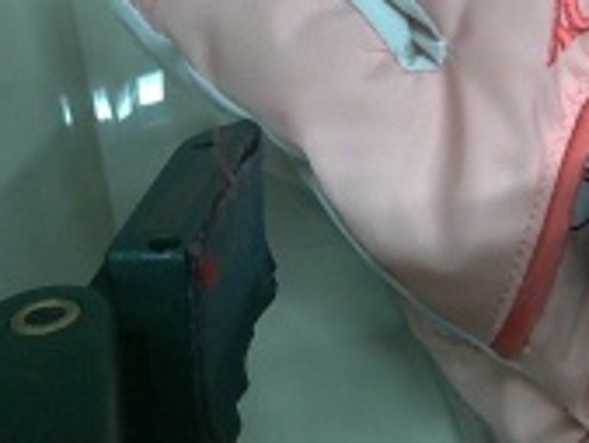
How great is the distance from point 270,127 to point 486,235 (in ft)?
0.092

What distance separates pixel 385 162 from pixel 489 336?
0.024 metres

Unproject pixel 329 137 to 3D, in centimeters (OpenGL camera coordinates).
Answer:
(0.4, 0.9, -8.4)

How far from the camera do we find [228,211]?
0.081 meters

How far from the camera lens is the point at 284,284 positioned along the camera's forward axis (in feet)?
0.540

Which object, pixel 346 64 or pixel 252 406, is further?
pixel 252 406

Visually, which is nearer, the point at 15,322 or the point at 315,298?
the point at 15,322

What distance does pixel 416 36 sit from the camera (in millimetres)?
84

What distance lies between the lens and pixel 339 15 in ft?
0.279

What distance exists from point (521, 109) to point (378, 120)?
16 mm

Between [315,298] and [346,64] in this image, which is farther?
[315,298]

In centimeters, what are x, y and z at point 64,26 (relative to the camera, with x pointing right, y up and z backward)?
(-4.8, 4.1, -16.1)

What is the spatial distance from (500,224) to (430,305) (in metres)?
0.013

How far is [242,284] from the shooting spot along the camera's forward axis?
0.085 m

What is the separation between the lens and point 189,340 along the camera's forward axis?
0.071m

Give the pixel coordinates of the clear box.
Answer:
(1, 5)

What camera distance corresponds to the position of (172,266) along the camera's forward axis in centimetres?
6.9

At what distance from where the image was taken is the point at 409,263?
86 mm
